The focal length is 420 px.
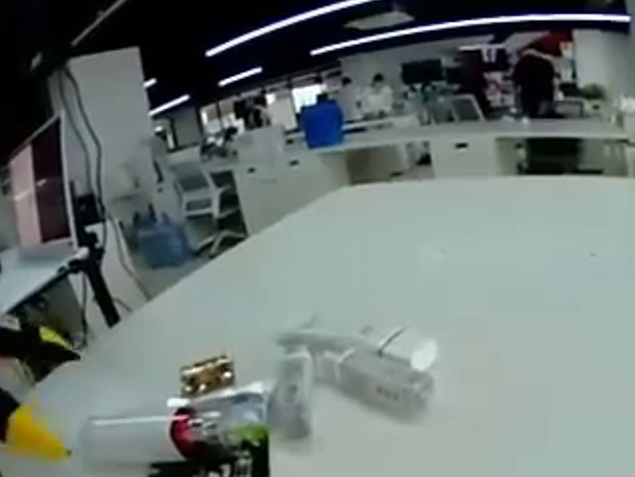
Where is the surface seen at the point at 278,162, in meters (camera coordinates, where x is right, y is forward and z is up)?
(-0.290, 3.032, 0.558)

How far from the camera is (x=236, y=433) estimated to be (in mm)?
330

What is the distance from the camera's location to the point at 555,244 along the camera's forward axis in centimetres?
56.5

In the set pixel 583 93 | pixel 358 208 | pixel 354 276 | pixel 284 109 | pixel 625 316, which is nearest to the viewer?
pixel 625 316

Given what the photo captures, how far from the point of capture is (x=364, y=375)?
335 mm

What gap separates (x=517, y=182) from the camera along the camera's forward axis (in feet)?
3.24

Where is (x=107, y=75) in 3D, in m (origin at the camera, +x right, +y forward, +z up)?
(-2.560, 4.389, 2.045)

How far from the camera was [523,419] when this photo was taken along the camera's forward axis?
265 mm

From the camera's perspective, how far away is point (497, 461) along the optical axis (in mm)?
235

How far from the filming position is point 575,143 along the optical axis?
281.1cm

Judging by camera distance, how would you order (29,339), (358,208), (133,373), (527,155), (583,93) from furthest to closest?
(583,93)
(527,155)
(358,208)
(133,373)
(29,339)

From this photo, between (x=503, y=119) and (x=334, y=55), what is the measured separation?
3.34m

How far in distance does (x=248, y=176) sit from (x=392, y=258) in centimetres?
266.8

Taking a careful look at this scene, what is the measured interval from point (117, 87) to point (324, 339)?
5179 millimetres

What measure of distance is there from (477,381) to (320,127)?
290.9 centimetres

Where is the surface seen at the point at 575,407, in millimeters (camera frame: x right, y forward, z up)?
(195, 258, -124)

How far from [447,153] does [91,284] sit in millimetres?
2062

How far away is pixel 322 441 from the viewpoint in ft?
0.99

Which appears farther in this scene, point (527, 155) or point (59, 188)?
point (527, 155)

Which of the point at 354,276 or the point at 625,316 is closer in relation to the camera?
the point at 625,316

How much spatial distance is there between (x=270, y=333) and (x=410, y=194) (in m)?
0.66

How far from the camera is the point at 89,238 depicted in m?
0.81

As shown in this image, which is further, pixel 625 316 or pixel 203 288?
pixel 203 288
